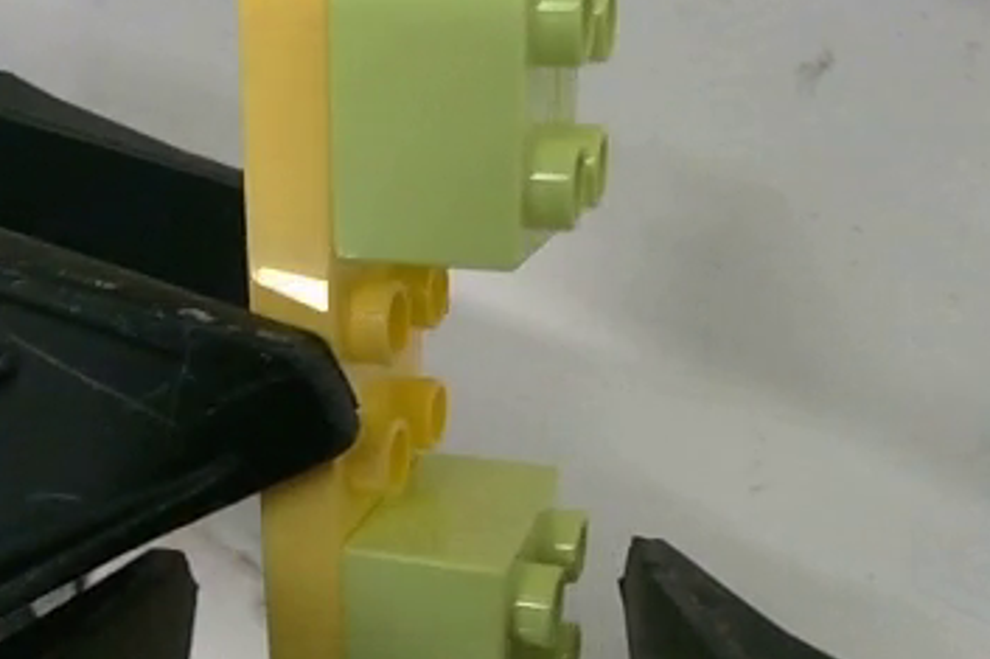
From where the picture was taken, the yellow-green lego at <469, 9> is about 0.10 meters away.
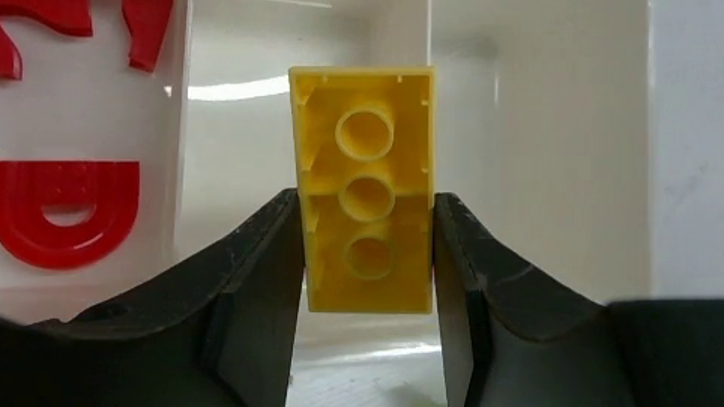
From where the picture was taken, the long yellow lego plate at <362, 120> is about 0.13 meters away.
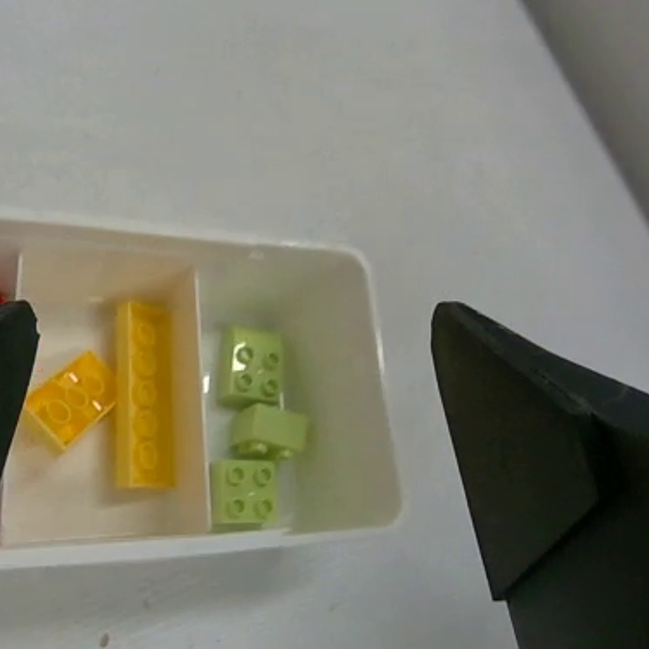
From where the picture was taken, the green brick at <267, 431> is about 0.37 meters away.
